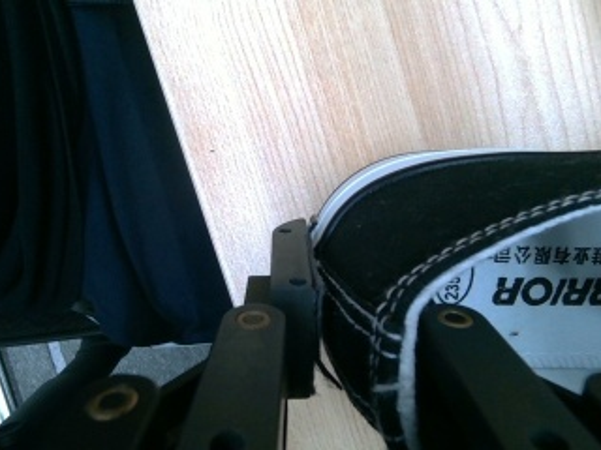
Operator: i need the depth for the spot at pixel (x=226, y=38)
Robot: 5.6in
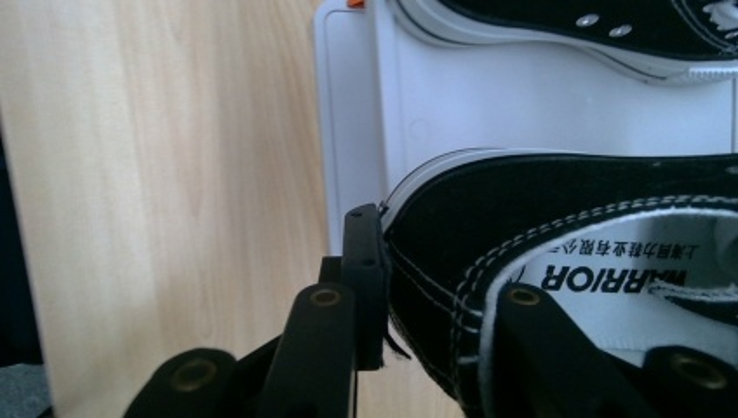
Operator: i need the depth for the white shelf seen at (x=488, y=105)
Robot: 7.6in
